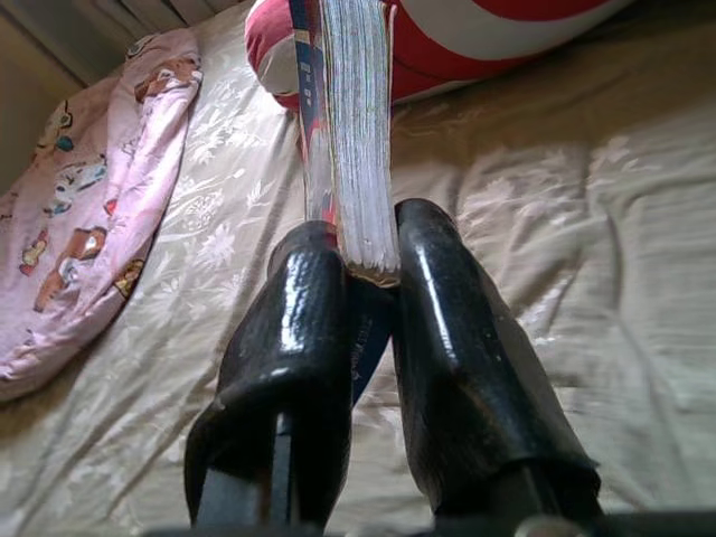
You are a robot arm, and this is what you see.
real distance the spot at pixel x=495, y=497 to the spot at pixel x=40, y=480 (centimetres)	72.9
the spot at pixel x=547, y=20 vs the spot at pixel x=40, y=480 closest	spot at pixel x=547, y=20
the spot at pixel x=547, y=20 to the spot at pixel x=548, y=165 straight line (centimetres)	15.8
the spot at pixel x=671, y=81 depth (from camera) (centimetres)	46.0
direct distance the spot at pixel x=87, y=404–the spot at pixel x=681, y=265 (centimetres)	73.0
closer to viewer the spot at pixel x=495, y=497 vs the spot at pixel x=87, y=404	spot at pixel x=495, y=497
